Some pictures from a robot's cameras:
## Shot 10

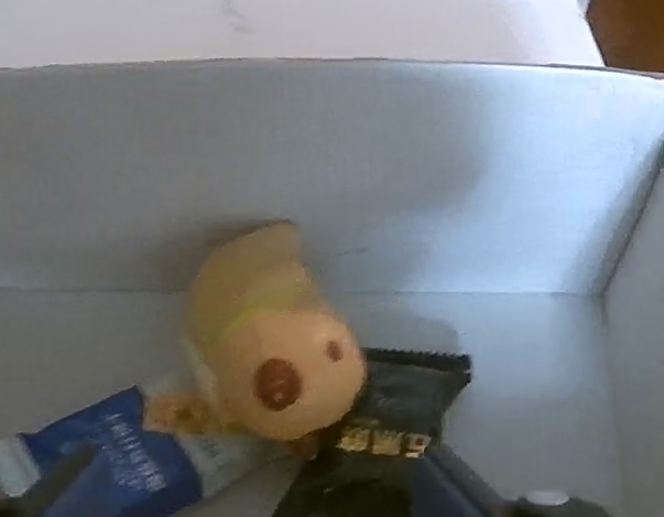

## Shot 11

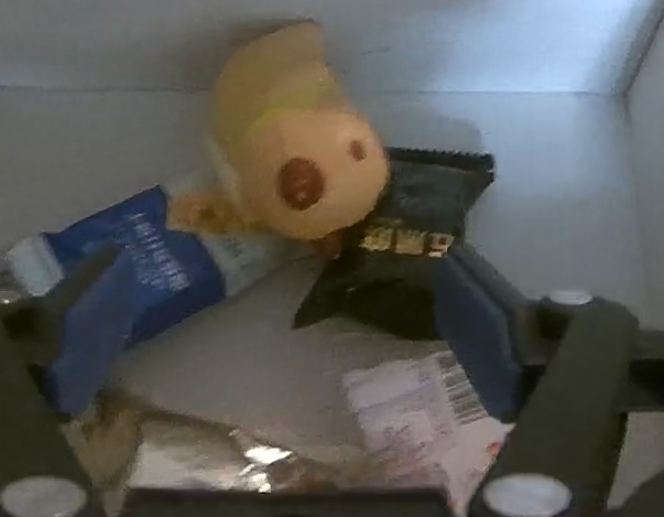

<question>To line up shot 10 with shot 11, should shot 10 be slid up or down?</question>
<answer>Up</answer>
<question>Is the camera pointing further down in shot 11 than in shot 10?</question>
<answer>Yes</answer>
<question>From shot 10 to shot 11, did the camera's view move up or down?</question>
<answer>Down</answer>
